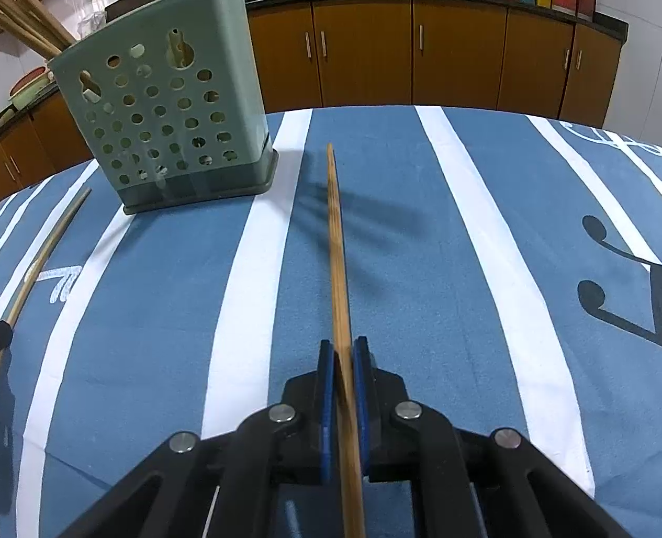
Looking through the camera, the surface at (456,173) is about 0.21m away.
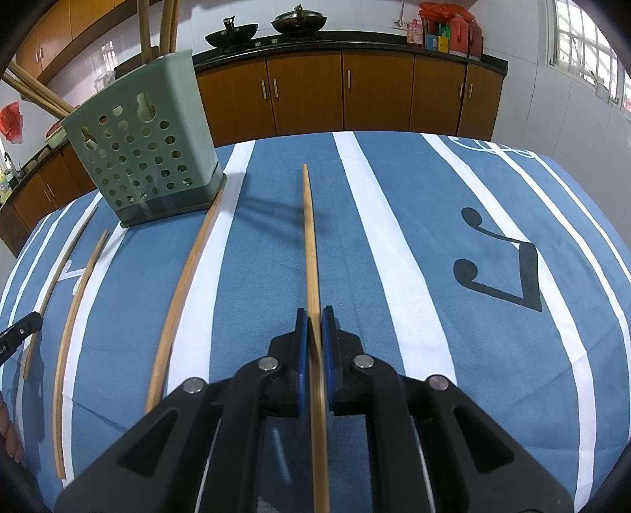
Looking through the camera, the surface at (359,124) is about 1.24m away.
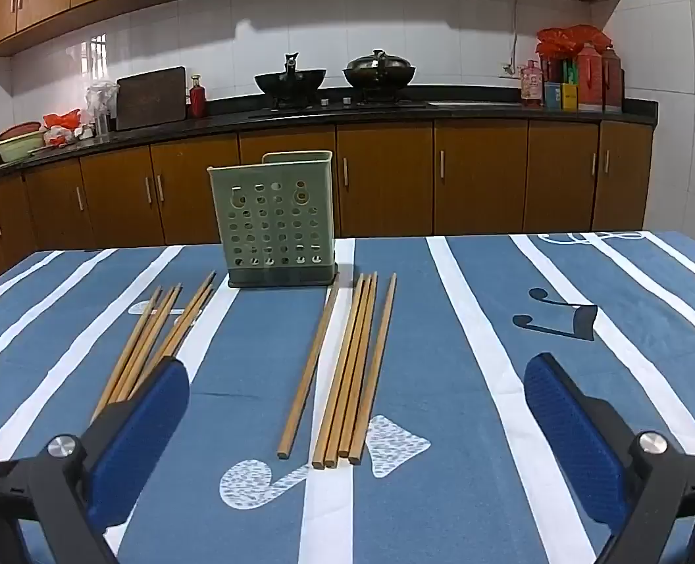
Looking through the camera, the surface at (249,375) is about 0.32m away.
